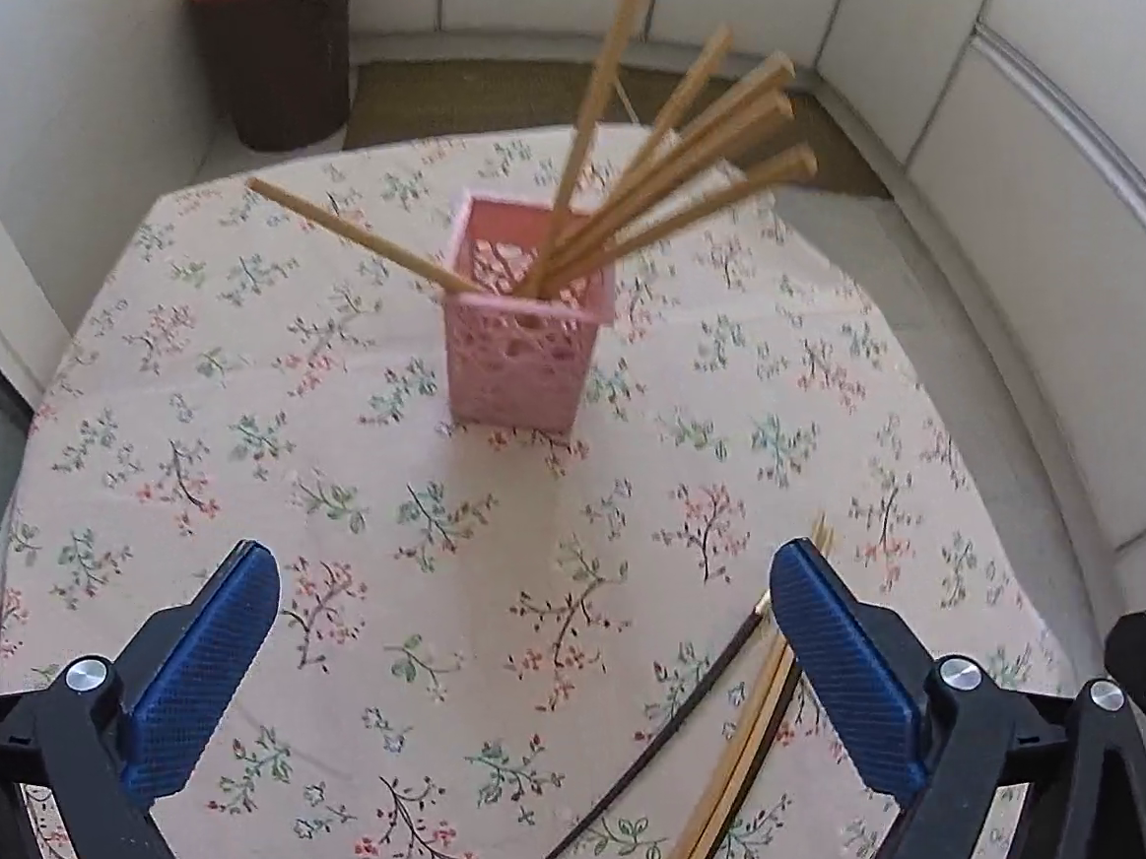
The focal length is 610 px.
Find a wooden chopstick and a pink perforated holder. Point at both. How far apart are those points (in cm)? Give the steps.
Wooden chopstick: pixel (454, 280), depth ≈ 24.7 cm
Pink perforated holder: pixel (519, 356), depth ≈ 28.0 cm
Offset in the image plane ≈ 4.0 cm
Depth offset = 28.0 - 24.7 = 3.3 cm
Distance = sqrt(offset in the image plane^2 + depth offset^2) = sqrt(4.0^2 + 3.3^2) = 5.2 cm
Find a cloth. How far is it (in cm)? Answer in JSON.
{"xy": [498, 605], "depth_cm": 27.5}
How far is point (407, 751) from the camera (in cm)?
23.0
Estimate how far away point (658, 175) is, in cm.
22.2
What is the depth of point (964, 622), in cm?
27.5
